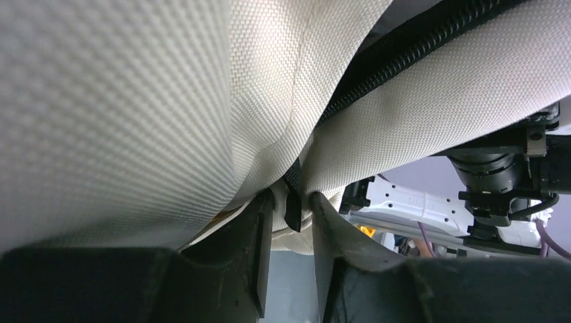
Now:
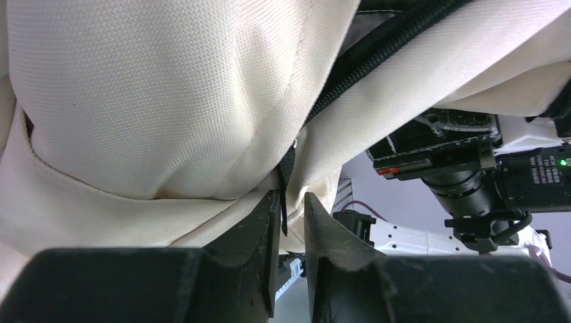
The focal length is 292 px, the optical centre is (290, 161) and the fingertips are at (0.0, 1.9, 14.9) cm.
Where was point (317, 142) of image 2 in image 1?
[324, 152]
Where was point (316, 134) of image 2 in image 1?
[323, 142]
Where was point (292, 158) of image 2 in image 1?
[298, 170]
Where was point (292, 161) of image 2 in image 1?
[298, 173]
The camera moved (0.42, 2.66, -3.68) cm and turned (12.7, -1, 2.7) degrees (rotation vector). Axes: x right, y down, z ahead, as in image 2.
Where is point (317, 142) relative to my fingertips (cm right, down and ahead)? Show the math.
In image 1: (324, 152)
Lens distortion: small
With the camera's turn undone = (324, 152) rotated by (-12.7, 1, -2.7) degrees = (331, 216)
Parallax in y = 216 − 142 = 74 px
Pixels from centre = 216 − 161 = 55 px
Depth = (focal length × move down − pixels from centre × move ahead) ÷ parallax = (292 × 2.66 − 55 × (-3.68)) ÷ 74 = (776.72 − (-202.4)) ÷ 74 = 979.12 ÷ 74 = 13.2 cm
Right of the camera = (x − centre x) × depth ÷ focal length = (317 − 290) × 13.2 ÷ 292 = 1.2 cm
Down from the camera = (y − centre y) × depth ÷ focal length = (142 − 161) × 13.2 ÷ 292 = -0.9 cm
From the fingertips = (right, down, depth) − fingertips = (1.2, -0.9, 13.2) − (0.0, 1.9, 14.9) = (1.2, -2.8, -1.7) cm
If I closed now, would that point be between the fingertips? no
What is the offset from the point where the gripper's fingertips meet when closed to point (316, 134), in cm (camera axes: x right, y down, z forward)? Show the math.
In image 1: (323, 142)
Lens distortion: small
With the camera's turn undone = (323, 142) rotated by (-12.7, 1, -2.7) degrees = (329, 205)
Parallax in y = 205 − 134 = 71 px
Pixels from centre = 205 − 161 = 44 px
Depth = (focal length × move down − pixels from centre × move ahead) ÷ parallax = (292 × 2.66 − 44 × (-3.68)) ÷ 71 = (776.72 − (-161.92)) ÷ 71 = 938.64 ÷ 71 = 13.2 cm
Right of the camera = (x − centre x) × depth ÷ focal length = (316 − 290) × 13.2 ÷ 292 = 1.2 cm
Down from the camera = (y − centre y) × depth ÷ focal length = (134 − 161) × 13.2 ÷ 292 = -1.2 cm
From the fingertips = (right, down, depth) − fingertips = (1.2, -1.2, 13.2) − (0.0, 1.9, 14.9) = (1.2, -3.1, -1.7) cm
If I closed now, would that point be between the fingertips? no
